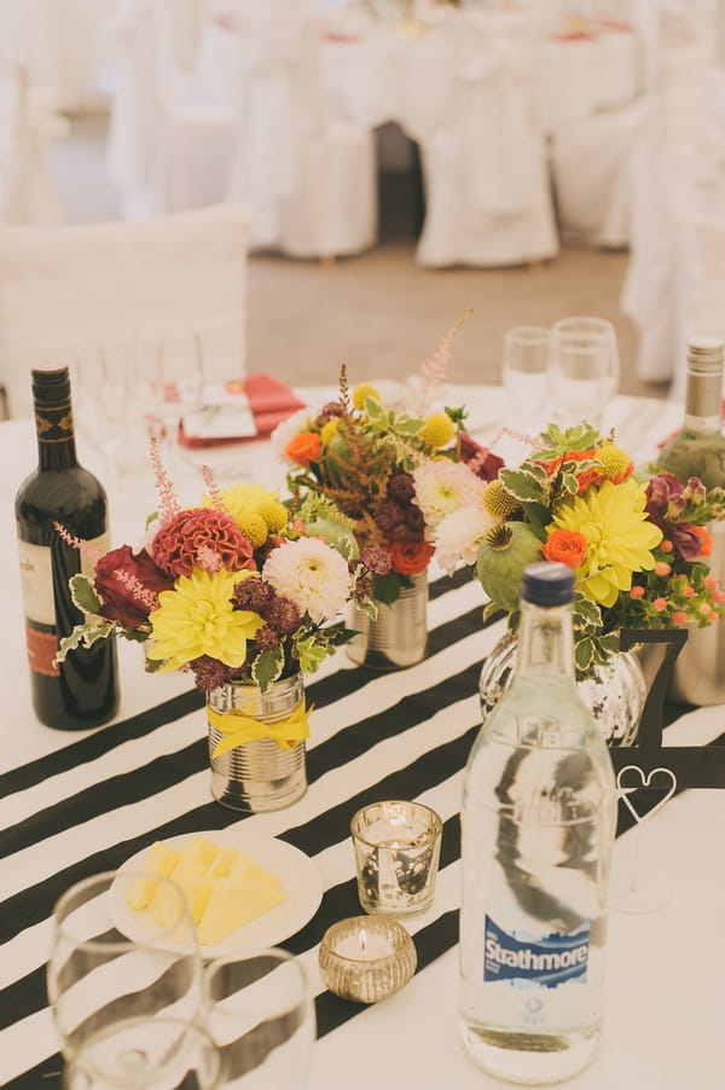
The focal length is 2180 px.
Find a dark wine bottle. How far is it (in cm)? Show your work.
Pixel: (56, 567)
Edge pixels: (48, 371), (70, 726)
Size in the image = √((70 − 48)² + (726 − 371)²) = 356 px
Real size ≈ 28.6 cm
Distance from the camera = focal length × real size / size in the image = 2180 × 28.6 / 356 = 175.1 cm
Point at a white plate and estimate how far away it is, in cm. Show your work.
Pixel: (265, 857)
Edge pixels: (112, 898), (320, 886)
Size in the image = √((320 − 112)² + (898 − 886)²) = 208 px
Real size ≈ 15.0 cm
Distance from the camera = focal length × real size / size in the image = 2180 × 15.0 / 208 = 157.2 cm
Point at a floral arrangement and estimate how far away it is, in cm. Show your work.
Pixel: (226, 586)
Edge pixels: (74, 598), (369, 574)
Size in the image = √((369 − 74)² + (598 − 574)²) = 296 px
Real size ≈ 21.9 cm
Distance from the camera = focal length × real size / size in the image = 2180 × 21.9 / 296 = 161.3 cm
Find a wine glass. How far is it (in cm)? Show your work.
Pixel: (120, 955)
Edge pixels: (62, 1049), (168, 880)
Size in the image = √((168 − 62)² + (1049 − 880)²) = 199 px
Real size ≈ 11.9 cm
Distance from the camera = focal length × real size / size in the image = 2180 × 11.9 / 199 = 130.4 cm
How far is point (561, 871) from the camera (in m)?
1.38
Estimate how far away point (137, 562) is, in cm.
162.5
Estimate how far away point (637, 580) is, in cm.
165.9
